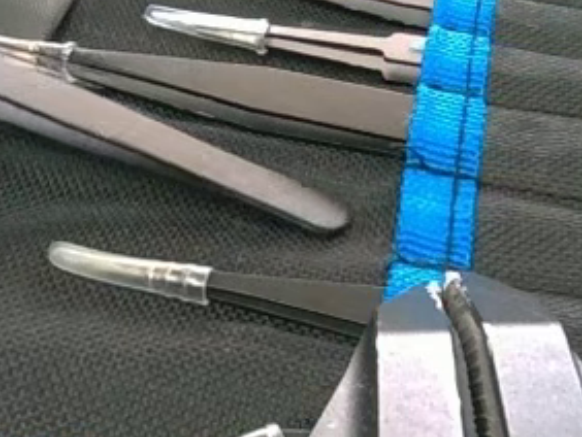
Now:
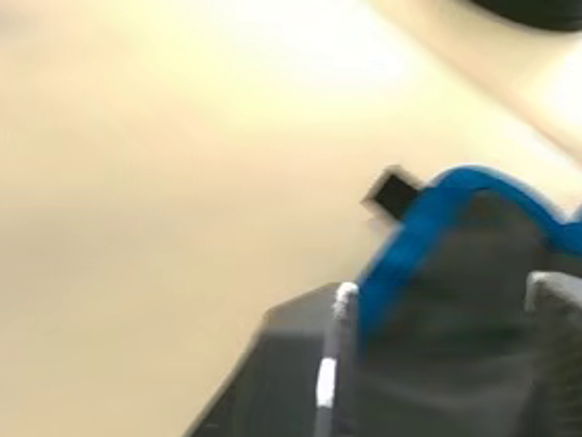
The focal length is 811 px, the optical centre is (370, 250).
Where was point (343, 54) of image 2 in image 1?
out of view
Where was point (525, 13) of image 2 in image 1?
out of view
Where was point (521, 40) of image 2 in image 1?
out of view
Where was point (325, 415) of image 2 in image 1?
on the gripper
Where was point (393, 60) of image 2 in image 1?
out of view
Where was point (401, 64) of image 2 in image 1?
out of view
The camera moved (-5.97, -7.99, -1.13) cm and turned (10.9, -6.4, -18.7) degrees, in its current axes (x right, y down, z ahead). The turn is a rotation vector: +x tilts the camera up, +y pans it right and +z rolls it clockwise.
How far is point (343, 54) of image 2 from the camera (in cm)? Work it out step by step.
Match in image 1: out of view, so can't triangulate
Depth ~ 33.4 cm
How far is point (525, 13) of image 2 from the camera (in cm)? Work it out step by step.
Match in image 1: out of view, so can't triangulate
Depth ~ 39.3 cm
